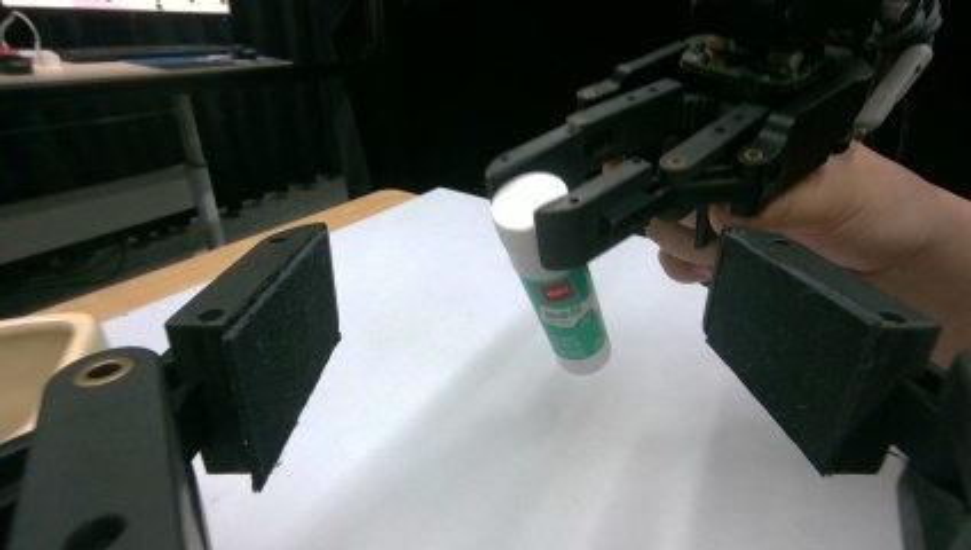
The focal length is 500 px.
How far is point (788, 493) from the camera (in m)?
0.25
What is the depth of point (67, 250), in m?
1.74
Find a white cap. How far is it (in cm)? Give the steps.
Pixel: (534, 189)
Opposite edges: (504, 247), (541, 173)
Apparent size = √((541 - 504)² + (247 - 173)²) = 83 px
Real size ≈ 2.7 cm
Depth = focal length × real size / apparent size = 500 × 2.7 / 83 = 16.3 cm
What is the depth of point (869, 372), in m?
0.07
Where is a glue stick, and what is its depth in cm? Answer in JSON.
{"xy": [562, 292], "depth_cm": 17.4}
